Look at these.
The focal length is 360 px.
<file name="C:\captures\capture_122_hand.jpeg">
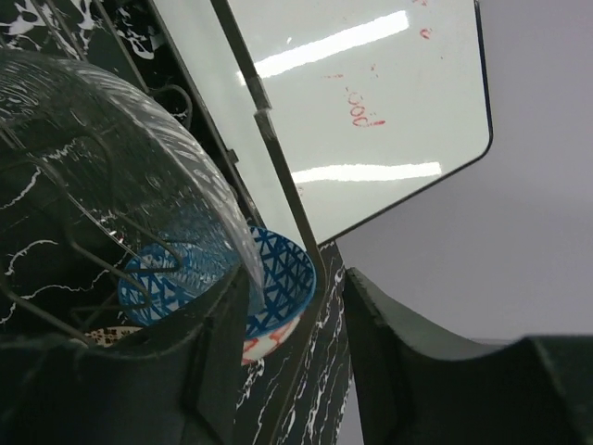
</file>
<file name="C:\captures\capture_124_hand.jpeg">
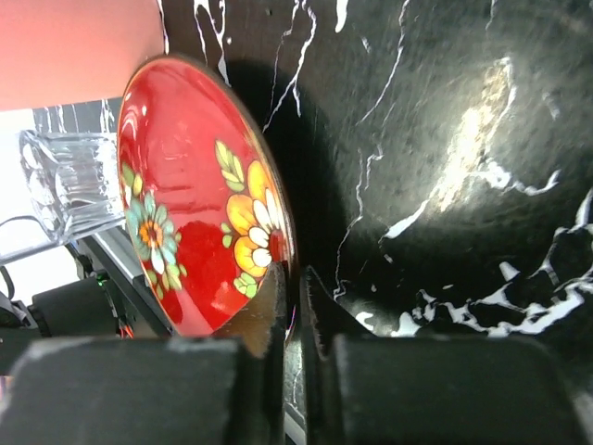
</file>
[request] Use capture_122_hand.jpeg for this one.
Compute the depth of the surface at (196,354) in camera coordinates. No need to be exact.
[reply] 76 millimeters
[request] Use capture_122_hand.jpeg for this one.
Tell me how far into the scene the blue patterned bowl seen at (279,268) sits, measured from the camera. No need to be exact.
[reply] 237 millimeters
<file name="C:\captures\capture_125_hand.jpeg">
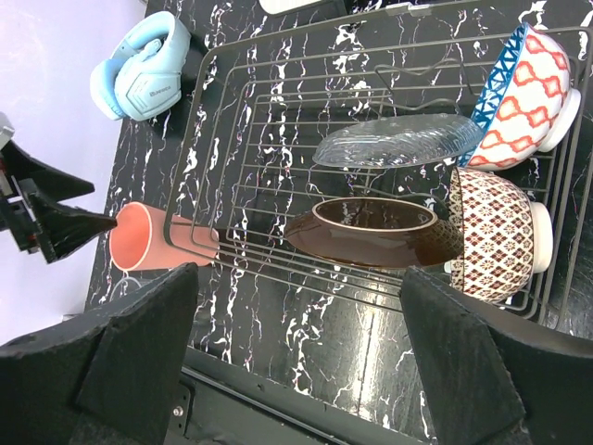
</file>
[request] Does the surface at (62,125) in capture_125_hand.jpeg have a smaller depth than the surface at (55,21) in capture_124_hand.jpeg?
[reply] no
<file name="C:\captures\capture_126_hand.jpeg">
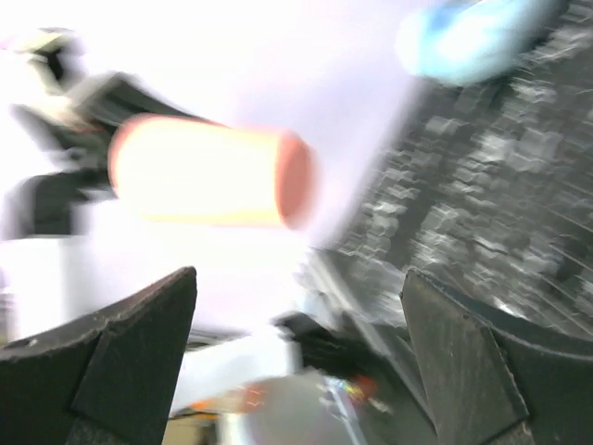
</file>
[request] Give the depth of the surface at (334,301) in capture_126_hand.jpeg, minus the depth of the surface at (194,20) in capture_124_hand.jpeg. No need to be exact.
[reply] 589 millimeters
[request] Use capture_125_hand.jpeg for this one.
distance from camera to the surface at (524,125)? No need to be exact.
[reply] 250 millimeters
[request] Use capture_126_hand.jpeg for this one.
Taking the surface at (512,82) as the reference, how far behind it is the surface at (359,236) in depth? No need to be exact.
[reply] 236 millimeters
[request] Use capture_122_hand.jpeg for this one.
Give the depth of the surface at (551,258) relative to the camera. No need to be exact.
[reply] 517 millimeters
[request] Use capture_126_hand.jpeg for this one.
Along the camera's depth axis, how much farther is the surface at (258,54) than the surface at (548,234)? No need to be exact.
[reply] 224 millimeters
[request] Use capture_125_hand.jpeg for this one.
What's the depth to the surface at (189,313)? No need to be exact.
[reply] 139 millimeters
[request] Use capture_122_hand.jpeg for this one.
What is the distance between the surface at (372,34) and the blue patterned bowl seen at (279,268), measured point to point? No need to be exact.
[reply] 246 millimeters
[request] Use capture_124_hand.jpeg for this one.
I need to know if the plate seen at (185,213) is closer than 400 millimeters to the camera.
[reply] yes
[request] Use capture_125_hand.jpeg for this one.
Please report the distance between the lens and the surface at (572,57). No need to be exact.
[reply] 333 millimeters
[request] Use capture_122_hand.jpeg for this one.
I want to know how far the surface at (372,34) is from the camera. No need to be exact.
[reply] 340 millimeters
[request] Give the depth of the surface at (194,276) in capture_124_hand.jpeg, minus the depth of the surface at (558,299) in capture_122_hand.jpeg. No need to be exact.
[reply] -353 millimeters
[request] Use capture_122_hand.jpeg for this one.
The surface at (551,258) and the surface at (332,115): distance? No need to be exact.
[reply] 399 millimeters
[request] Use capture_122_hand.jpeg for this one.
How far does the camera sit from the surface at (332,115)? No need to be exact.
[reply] 356 millimeters
